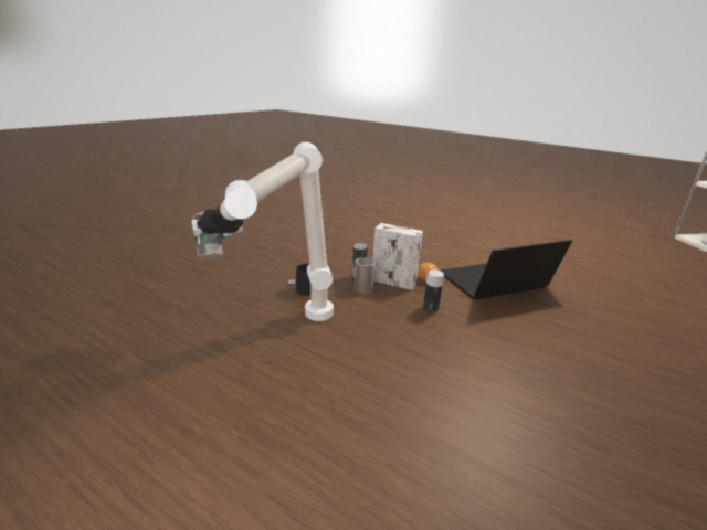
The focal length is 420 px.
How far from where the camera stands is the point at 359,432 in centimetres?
93.0

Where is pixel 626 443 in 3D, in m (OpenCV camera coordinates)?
(0.605, 0.395, 0.939)

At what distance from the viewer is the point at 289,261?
171.1 cm

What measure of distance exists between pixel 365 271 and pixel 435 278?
249mm

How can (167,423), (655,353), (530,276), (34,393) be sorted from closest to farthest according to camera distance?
(167,423) < (34,393) < (655,353) < (530,276)

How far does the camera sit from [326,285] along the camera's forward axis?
1278 millimetres

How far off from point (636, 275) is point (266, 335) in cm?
151.9

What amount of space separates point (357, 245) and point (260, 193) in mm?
629

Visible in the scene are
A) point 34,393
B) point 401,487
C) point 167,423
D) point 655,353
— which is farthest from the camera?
point 655,353

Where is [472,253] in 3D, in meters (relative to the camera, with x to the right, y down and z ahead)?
(0.526, -0.051, 1.876)

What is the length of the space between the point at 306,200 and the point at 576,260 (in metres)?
1.319

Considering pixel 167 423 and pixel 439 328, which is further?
pixel 439 328

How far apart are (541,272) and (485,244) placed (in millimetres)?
468

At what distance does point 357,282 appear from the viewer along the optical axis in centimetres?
148.9

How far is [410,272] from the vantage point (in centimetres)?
151.1

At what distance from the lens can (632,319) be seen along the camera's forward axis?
1.425 m

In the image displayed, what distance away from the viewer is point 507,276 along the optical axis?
1.474 m

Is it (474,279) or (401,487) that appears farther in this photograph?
(474,279)

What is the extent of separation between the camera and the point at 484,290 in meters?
1.479

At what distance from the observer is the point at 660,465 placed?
0.889 metres

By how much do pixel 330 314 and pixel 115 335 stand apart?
24.45 inches

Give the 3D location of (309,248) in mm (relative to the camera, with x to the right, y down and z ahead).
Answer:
(-128, -47, 1240)

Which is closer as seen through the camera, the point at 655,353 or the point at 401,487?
the point at 401,487
